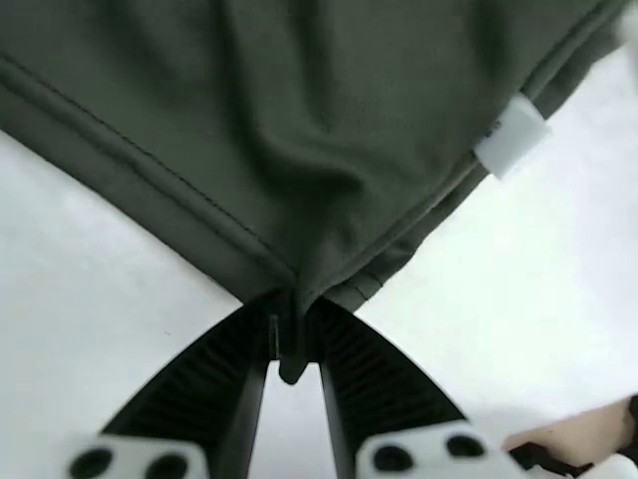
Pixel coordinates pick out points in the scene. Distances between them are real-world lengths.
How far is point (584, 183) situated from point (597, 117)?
20 mm

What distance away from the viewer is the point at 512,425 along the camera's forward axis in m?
0.174

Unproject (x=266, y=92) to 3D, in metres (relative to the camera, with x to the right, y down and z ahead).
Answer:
(-0.015, -0.043, 0.132)

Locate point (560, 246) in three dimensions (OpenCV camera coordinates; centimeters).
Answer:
(7.8, 0.2, 14.6)

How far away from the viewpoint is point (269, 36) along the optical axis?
0.128 meters

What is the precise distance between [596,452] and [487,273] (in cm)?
9.8

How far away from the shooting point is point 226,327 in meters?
0.112

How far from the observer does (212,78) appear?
0.437 feet

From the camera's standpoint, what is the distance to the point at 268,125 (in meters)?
0.134

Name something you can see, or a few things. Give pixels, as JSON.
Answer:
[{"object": "small white label", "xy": [513, 135]}]

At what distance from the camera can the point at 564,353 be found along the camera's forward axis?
0.161 metres

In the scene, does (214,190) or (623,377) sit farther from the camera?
(623,377)

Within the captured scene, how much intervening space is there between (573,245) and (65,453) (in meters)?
0.147

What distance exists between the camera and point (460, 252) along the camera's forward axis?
14.9 cm

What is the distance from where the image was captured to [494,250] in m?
0.148

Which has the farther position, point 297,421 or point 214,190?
point 297,421

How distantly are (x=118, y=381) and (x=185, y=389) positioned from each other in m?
0.105
